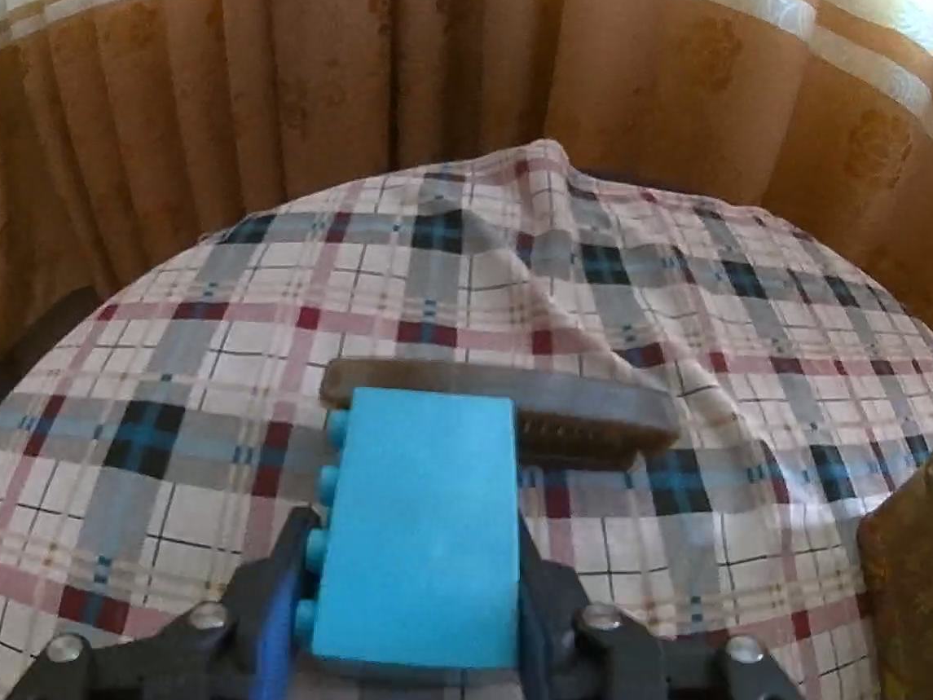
<question>Width across the teal block located at (x=420, y=558), please. Report lengths in centimeters. Leave out the unit.</question>
<answer>3.8</answer>
<question>Which is farther out, the plaid cloth located at (x=153, y=455) or the teal block located at (x=420, y=558)?</question>
<answer>plaid cloth</answer>
